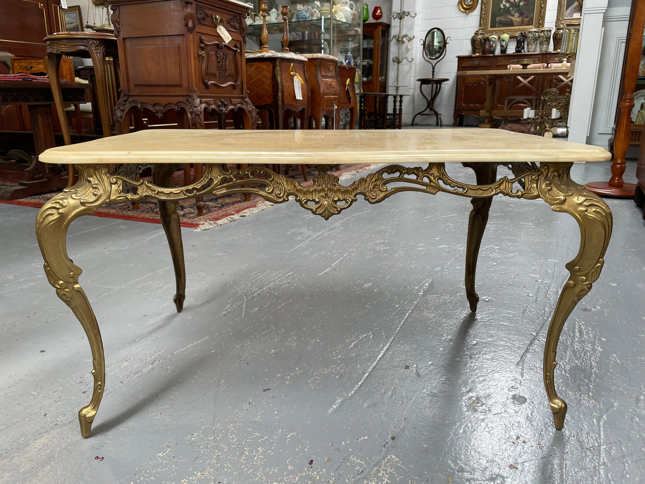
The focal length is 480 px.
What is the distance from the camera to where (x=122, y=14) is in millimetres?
2779

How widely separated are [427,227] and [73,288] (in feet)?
6.91

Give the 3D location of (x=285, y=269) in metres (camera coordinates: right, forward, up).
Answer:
(-0.17, 2.12, -0.12)

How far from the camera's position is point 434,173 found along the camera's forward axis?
3.44ft

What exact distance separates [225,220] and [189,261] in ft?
2.34

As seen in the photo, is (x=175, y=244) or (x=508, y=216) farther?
(x=508, y=216)

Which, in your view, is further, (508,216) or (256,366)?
(508,216)

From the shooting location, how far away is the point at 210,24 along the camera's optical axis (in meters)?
2.82

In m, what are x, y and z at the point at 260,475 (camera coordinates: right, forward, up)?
(-0.13, 0.97, -0.47)

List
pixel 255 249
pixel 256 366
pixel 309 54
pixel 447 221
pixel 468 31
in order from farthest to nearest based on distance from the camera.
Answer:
pixel 468 31
pixel 309 54
pixel 447 221
pixel 255 249
pixel 256 366

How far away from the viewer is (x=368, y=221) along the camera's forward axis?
116 inches

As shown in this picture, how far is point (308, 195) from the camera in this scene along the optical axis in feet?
3.51

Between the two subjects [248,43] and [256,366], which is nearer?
[256,366]

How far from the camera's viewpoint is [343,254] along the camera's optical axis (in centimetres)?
232

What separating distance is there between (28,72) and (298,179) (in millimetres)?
2891

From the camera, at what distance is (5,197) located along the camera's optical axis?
3414 mm

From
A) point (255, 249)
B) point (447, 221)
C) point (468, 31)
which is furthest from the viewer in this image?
point (468, 31)

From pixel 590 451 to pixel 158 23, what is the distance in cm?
281

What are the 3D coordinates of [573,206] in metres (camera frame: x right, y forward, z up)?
(0.53, 1.00, 0.07)

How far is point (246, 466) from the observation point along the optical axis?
996 mm

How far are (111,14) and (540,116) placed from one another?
476 centimetres

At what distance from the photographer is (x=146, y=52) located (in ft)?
9.14

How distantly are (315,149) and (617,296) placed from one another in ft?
4.78
